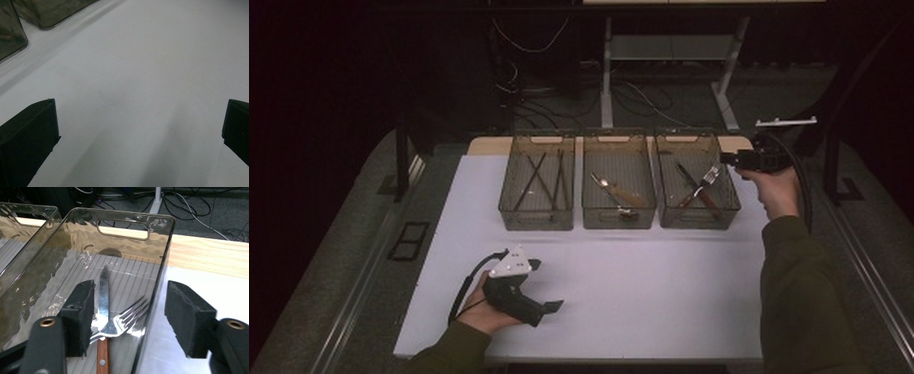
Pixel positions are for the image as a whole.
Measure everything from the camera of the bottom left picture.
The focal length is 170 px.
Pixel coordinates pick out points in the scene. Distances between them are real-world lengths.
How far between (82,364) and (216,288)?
19.9 centimetres

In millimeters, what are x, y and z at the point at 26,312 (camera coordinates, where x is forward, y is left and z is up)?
(208, 125, -41)

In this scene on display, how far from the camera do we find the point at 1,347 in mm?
182

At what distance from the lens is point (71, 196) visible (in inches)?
51.26

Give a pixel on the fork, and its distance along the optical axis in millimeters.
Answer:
[120, 322], 218 millimeters

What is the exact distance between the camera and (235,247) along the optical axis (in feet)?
0.98

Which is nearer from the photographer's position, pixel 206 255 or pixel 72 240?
pixel 72 240

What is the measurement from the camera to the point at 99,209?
24.3 cm

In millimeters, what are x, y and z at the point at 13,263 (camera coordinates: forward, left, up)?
(200, 137, 21)

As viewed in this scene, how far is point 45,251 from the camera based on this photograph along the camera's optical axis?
214mm

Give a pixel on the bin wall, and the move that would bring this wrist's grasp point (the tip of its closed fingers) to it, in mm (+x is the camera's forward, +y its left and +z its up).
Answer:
(123,213), offset (118, 2, 97)

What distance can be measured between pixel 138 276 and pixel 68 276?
0.11m

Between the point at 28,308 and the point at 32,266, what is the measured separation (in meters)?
0.06

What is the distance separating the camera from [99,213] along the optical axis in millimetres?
247

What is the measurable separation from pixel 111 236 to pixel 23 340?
0.646 feet

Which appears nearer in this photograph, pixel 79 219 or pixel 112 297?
pixel 112 297

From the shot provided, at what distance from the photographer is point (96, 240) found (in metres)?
0.29

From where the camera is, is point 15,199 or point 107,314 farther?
point 15,199

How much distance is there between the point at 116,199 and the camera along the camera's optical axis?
1603mm
